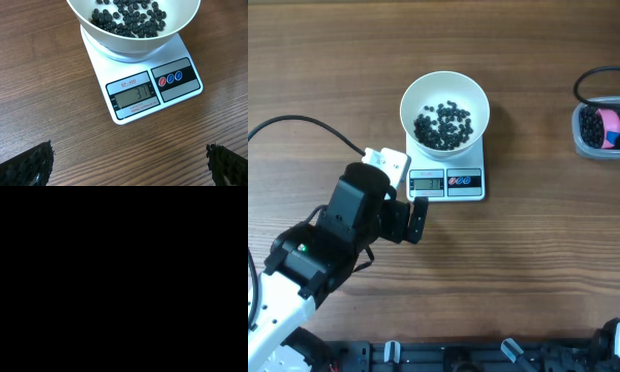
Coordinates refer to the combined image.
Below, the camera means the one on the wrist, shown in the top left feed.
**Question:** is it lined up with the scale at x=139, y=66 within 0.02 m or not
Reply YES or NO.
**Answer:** YES

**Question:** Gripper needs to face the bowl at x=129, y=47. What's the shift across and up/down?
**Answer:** 0.005 m left, 0.035 m up

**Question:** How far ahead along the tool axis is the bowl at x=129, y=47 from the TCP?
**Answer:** 0.126 m

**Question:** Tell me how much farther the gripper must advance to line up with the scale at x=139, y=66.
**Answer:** 0.177 m

